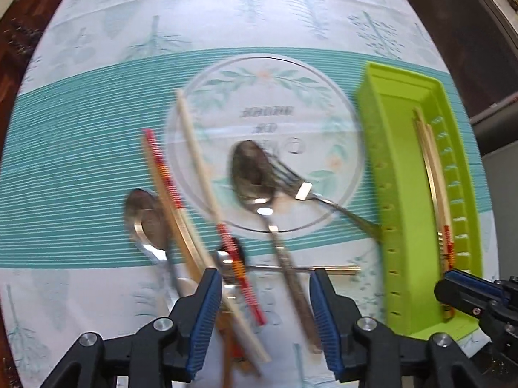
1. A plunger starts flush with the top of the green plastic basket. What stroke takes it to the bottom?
roughly 45 millimetres
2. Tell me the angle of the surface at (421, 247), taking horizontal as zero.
roughly 0 degrees
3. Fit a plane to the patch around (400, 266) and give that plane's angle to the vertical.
roughly 4 degrees
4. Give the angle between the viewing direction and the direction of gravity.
roughly 14 degrees
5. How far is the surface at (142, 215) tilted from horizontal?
roughly 12 degrees
